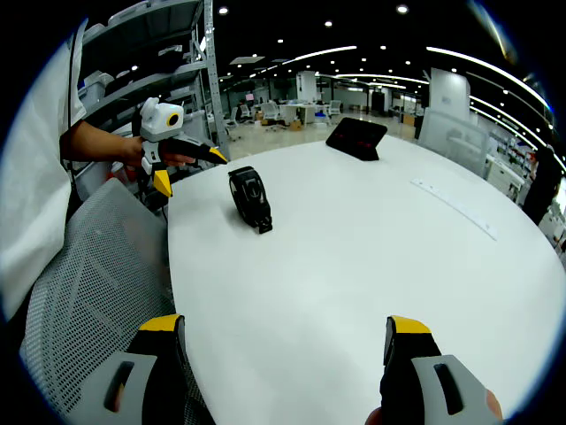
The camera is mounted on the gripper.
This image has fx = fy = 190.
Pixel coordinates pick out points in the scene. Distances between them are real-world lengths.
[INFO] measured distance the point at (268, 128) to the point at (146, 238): 467.4 centimeters
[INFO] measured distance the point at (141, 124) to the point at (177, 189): 26.6 centimeters
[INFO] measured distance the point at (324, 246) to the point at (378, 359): 17.1 centimeters
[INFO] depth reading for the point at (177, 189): 47.3 centimeters
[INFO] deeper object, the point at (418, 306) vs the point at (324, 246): the point at (324, 246)
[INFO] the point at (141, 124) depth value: 22.5 centimeters
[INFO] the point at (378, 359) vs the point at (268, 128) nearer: the point at (378, 359)
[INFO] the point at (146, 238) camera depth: 26.3 centimeters
